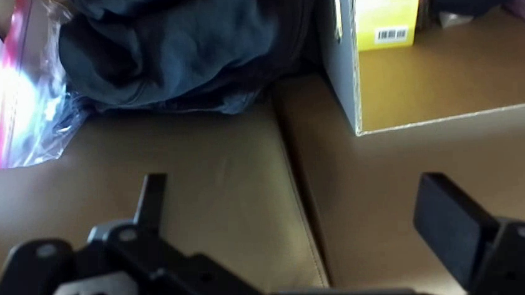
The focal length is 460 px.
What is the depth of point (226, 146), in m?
0.689
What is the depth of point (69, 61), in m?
0.679
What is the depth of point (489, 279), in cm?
9.1
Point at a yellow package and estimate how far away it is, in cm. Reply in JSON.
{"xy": [386, 2], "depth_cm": 76.2}
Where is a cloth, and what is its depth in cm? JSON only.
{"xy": [183, 34], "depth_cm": 60.7}
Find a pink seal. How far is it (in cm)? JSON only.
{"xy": [13, 38], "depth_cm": 71.9}
